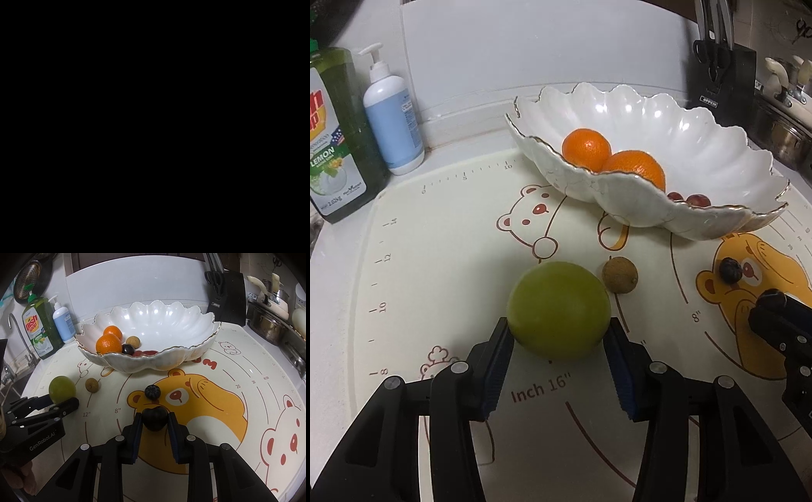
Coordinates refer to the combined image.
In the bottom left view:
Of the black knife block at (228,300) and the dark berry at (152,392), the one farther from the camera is the black knife block.
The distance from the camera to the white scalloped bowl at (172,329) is 27.4 cm.
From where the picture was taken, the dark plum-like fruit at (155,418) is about 10.8 cm away.
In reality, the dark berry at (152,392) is 2.2 cm wide.
